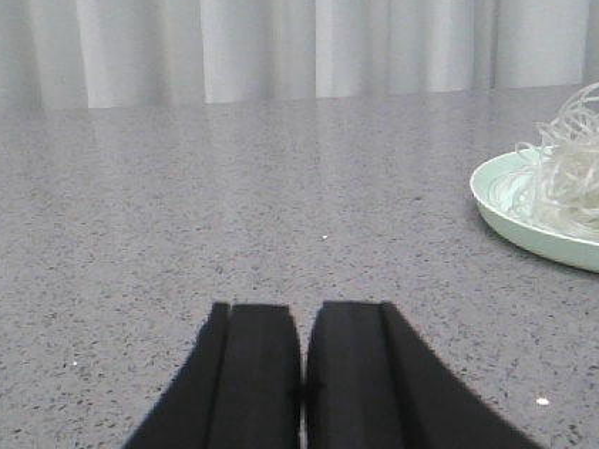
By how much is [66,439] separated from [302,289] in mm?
139

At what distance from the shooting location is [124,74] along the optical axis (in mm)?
785

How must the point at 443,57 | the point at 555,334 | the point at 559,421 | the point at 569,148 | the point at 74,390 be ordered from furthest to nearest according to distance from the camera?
the point at 443,57
the point at 569,148
the point at 555,334
the point at 74,390
the point at 559,421

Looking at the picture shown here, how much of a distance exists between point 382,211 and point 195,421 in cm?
38.0

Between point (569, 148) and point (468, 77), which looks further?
point (468, 77)

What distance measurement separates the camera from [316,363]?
0.102m

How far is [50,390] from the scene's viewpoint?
28.9 cm

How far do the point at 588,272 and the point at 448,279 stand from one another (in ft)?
0.236

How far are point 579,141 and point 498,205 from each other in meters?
0.060

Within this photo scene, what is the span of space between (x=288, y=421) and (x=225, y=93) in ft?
2.385

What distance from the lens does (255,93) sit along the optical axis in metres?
0.799

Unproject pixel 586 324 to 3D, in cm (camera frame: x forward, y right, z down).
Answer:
(31.6, 12.9, 4.5)

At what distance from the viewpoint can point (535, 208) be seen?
1.285ft

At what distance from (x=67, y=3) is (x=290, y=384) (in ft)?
2.463

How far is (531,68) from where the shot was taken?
2.597 ft

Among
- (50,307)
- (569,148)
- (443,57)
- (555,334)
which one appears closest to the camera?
(555,334)

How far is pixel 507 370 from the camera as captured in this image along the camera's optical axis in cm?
28.6

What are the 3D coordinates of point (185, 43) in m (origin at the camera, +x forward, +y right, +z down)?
(0.777, -0.128, -0.204)

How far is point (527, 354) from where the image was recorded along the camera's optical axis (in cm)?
29.6

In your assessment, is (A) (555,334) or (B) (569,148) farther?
(B) (569,148)

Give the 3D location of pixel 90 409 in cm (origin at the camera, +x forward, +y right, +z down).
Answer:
(27.6, -8.1, 7.2)

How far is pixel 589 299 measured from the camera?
336 mm

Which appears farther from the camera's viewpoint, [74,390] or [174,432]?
[74,390]
